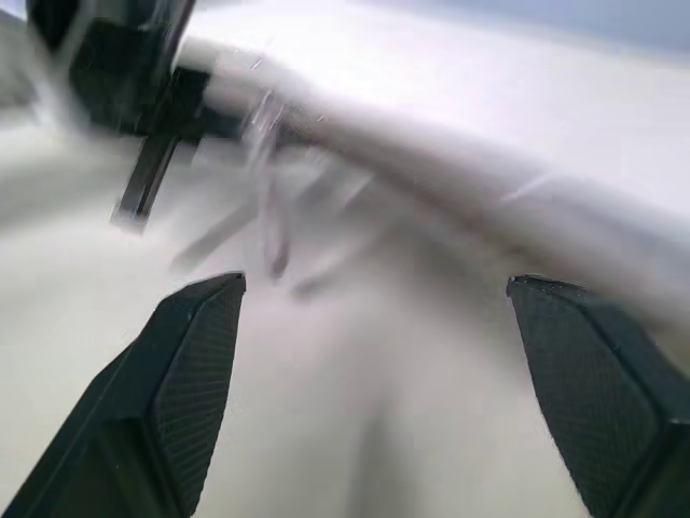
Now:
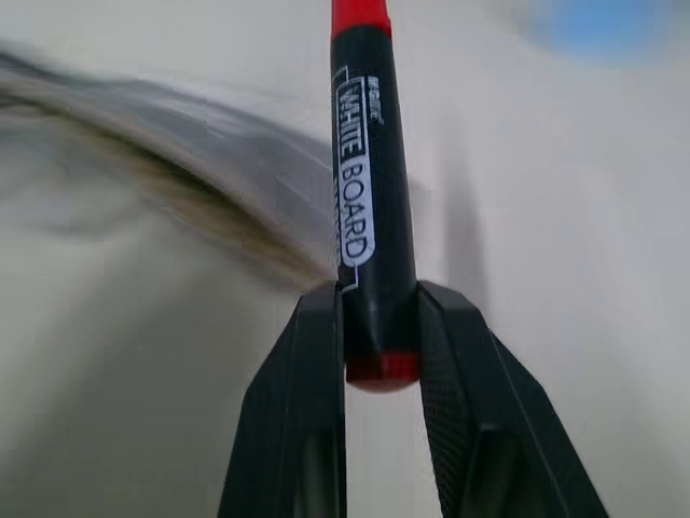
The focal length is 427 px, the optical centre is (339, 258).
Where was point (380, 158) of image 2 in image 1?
moved
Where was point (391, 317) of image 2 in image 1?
moved
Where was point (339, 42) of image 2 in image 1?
moved
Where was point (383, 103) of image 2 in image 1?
moved
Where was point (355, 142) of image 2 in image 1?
moved
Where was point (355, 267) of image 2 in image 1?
moved
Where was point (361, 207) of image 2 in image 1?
moved
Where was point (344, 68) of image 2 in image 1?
moved
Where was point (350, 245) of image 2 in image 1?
moved
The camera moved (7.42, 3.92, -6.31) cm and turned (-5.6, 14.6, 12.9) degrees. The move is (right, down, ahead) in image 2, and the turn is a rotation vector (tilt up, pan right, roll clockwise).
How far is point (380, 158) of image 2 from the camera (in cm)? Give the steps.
Match in image 1: it moved, so can't triangulate
Depth ≈ 10.4 cm
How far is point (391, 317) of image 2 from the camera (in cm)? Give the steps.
Match in image 1: it moved, so can't triangulate
Depth ≈ 9.0 cm
